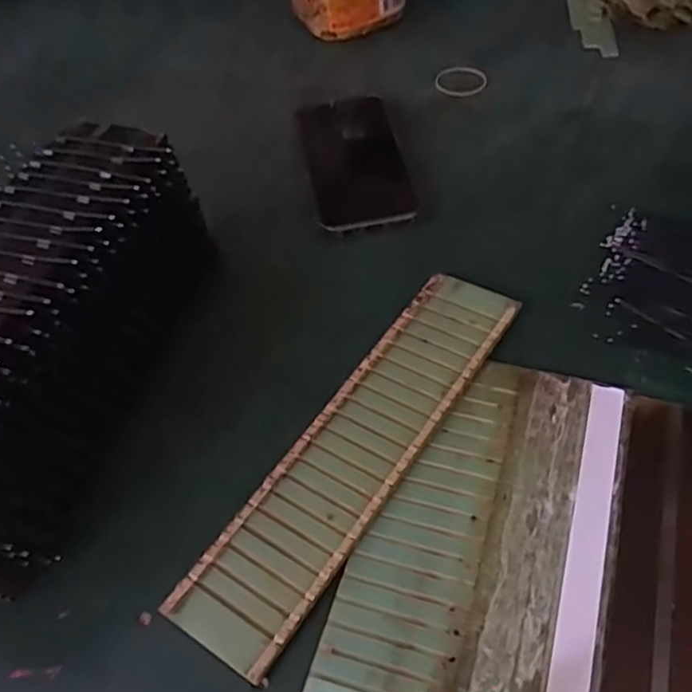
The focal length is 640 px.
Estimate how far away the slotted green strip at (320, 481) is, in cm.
36.5
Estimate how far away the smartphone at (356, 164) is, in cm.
51.6
